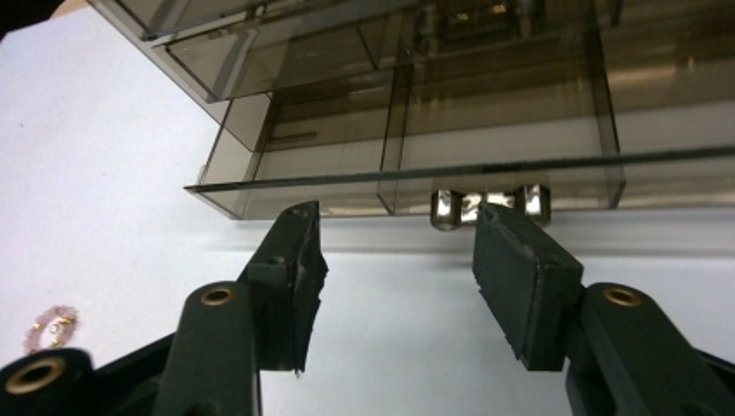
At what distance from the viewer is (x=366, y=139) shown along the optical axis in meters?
0.169

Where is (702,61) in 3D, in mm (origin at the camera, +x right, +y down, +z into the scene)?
(116, -50, 130)

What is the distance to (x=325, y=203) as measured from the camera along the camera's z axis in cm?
14.6

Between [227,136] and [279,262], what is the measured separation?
11.2 centimetres

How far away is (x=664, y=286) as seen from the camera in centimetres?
10.6

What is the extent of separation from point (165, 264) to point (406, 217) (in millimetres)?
120

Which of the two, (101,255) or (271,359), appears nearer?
(271,359)

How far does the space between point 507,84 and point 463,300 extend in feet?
0.299

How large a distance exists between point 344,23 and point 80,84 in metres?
0.311

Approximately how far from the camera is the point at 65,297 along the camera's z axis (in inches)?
7.75

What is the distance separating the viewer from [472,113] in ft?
0.507

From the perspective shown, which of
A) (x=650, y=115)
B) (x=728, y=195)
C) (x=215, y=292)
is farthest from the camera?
(x=650, y=115)

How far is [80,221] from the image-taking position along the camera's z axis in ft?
0.733

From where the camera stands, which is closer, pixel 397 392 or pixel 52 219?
pixel 397 392

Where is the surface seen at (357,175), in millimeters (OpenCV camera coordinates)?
(-3, -11, 128)

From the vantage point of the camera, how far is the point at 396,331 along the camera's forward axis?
12.7cm

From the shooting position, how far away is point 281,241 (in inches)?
3.01
